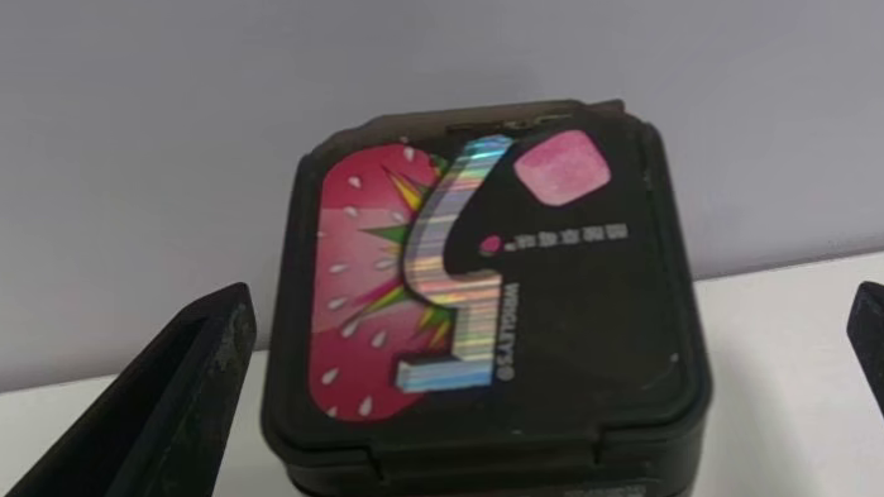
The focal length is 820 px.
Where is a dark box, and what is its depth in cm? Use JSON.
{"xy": [487, 377], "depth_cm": 7.5}
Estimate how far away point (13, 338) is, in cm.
16.9
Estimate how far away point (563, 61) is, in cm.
13.0
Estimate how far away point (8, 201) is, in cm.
13.9
